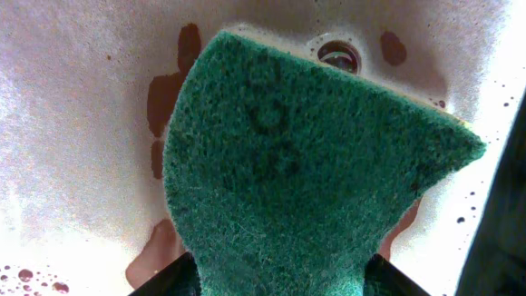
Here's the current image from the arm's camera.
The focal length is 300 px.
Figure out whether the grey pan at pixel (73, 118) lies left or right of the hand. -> left
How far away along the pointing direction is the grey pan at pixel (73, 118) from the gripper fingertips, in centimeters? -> 1.0 cm
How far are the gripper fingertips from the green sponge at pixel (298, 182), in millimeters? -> 38 mm
